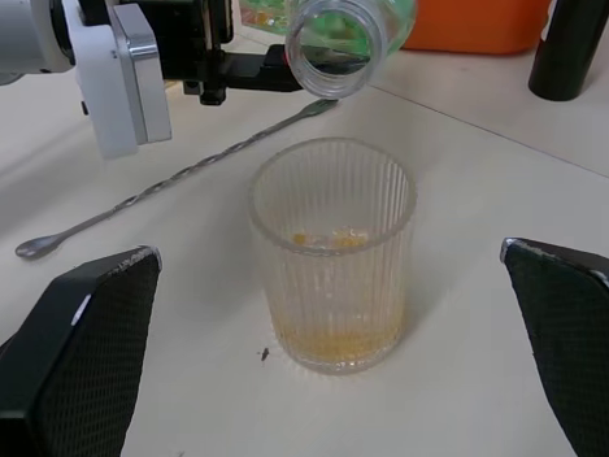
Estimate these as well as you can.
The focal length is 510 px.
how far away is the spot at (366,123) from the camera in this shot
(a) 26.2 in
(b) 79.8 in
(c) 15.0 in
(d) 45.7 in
c
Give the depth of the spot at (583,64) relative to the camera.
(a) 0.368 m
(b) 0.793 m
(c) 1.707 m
a
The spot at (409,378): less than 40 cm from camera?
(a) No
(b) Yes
b
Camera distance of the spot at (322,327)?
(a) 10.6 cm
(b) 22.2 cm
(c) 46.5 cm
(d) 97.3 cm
b
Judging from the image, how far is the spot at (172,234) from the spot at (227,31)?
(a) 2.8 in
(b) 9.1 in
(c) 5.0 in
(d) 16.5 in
c
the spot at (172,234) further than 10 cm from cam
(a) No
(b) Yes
b
